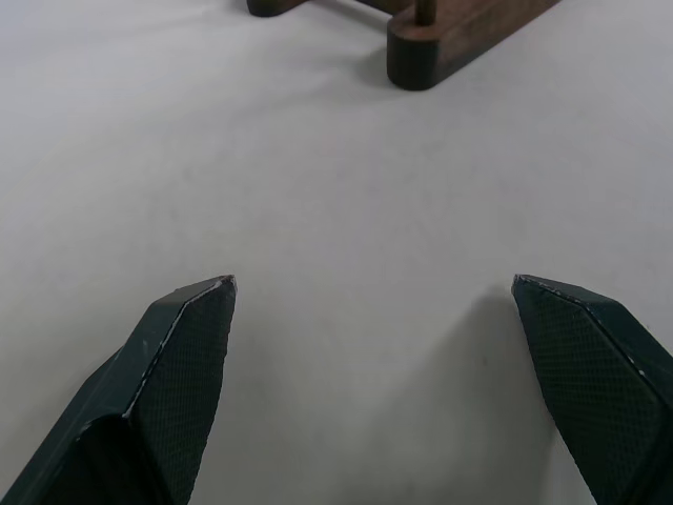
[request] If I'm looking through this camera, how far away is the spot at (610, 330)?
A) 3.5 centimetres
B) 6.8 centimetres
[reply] B) 6.8 centimetres
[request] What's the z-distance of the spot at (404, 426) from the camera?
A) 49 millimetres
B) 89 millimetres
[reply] B) 89 millimetres
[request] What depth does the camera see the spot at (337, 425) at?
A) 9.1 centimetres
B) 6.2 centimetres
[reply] A) 9.1 centimetres
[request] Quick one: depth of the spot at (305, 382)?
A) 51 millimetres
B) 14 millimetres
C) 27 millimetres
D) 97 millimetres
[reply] D) 97 millimetres
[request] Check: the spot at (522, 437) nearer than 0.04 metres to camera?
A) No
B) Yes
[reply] A) No
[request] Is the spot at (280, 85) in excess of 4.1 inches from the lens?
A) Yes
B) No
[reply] A) Yes
